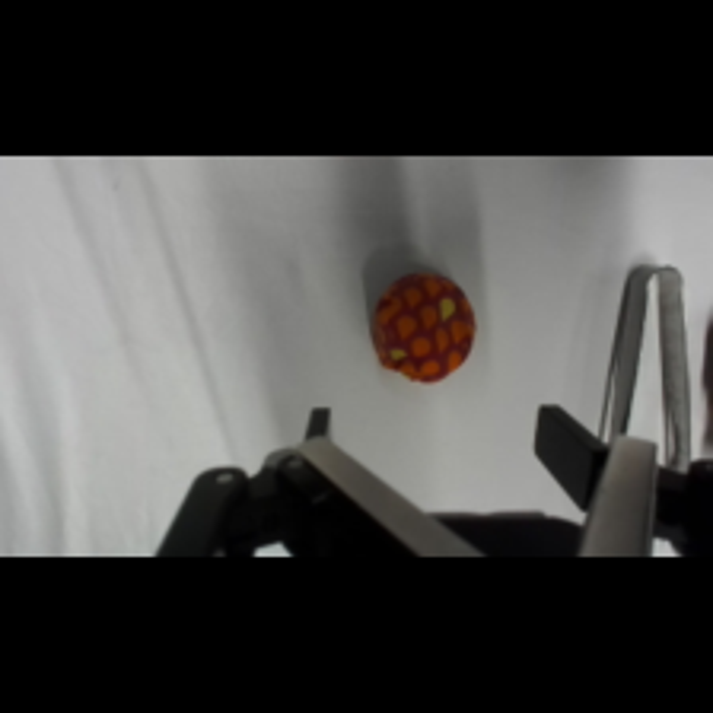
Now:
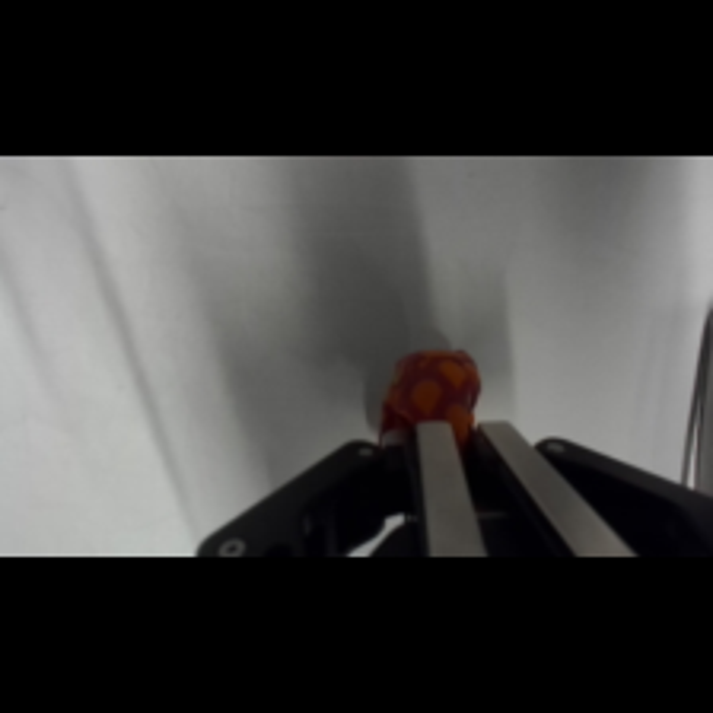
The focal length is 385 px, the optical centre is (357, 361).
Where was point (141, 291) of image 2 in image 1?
[211, 249]
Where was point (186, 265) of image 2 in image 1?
[243, 231]
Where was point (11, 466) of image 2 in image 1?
[118, 373]
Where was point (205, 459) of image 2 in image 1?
[253, 373]
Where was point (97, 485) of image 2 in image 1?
[177, 388]
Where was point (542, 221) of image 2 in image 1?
[502, 203]
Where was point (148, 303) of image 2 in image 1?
[215, 258]
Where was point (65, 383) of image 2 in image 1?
[157, 314]
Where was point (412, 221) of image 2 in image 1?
[405, 202]
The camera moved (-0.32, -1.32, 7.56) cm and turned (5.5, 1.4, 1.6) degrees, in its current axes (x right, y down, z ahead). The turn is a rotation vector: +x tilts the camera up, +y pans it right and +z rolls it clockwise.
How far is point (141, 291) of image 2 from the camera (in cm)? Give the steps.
In image 1: (211, 249)
Lens distortion: small
Without the rotation = (211, 249) rotated by (-5.5, -1.4, -1.6) degrees = (201, 291)
Disparity in x = 201 - 141 = 60 px
Pixels from centre = 201 - 357 = -156 px
Depth = (focal length * move right - pixels from centre * move ahead) / disparity = (385 * (-0.32) - (-156) * 7.56) / 60 = (-123.2 - (-1179.36)) / 60 = 1056.16 / 60 = 17.6 cm
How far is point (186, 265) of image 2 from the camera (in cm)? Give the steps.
In image 1: (243, 231)
Lens distortion: small
Without the rotation = (243, 231) rotated by (-5.5, -1.4, -1.6) degrees = (233, 273)
Disparity in x = 233 - 186 = 47 px
Pixels from centre = 233 - 357 = -124 px
Depth = (focal length * move right - pixels from centre * move ahead) / disparity = (385 * (-0.32) - (-124) * 7.56) / 47 = (-123.2 - (-937.44)) / 47 = 814.24 / 47 = 17.3 cm
